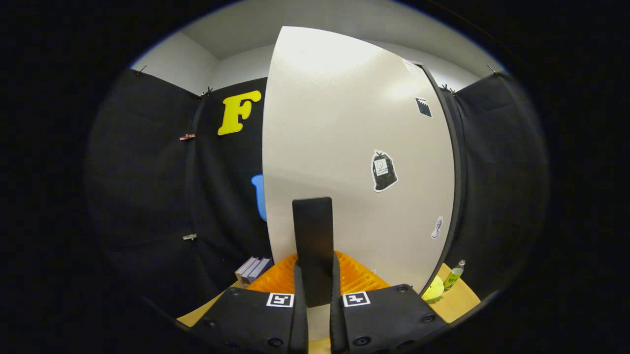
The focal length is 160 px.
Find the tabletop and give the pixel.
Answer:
[457,300]

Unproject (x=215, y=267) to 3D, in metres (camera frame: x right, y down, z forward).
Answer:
(-0.670, 0.623, 0.748)

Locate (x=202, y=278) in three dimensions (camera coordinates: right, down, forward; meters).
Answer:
(-0.761, 0.712, 0.653)

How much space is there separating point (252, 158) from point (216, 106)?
1.807 ft

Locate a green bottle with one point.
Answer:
(454,275)

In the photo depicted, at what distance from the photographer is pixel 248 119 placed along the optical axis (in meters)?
0.805

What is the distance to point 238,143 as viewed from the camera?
2.663 feet

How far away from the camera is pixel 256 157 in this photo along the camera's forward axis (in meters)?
0.808

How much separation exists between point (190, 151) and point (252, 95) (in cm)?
55.7

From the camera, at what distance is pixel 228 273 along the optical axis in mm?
765

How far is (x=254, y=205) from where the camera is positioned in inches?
31.81

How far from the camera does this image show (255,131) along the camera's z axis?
0.805m

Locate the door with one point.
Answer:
[344, 147]

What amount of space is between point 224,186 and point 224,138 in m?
0.332

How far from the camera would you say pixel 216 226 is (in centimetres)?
78.2

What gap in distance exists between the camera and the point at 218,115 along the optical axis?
2.662 ft

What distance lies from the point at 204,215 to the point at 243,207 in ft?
0.931
